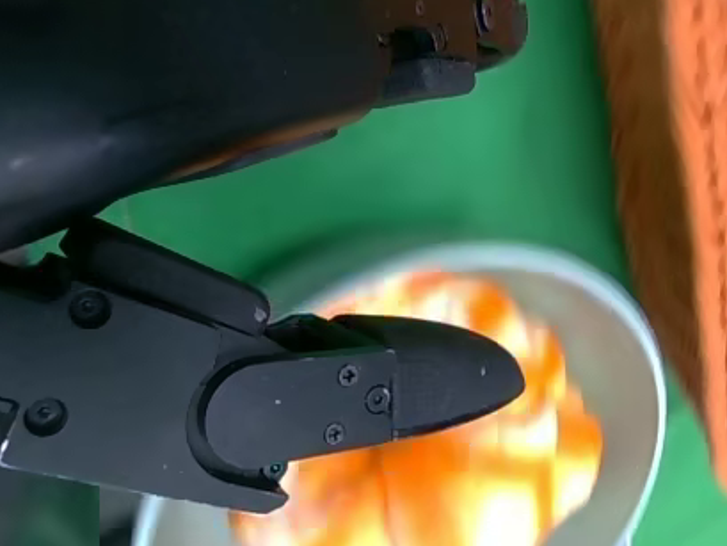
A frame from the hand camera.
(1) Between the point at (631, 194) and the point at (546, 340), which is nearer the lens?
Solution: point at (546, 340)
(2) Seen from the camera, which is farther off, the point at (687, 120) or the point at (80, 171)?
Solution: point at (687, 120)
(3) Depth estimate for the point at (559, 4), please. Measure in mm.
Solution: 288
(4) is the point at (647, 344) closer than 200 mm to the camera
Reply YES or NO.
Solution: NO
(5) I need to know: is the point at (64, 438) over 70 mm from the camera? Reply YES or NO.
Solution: YES
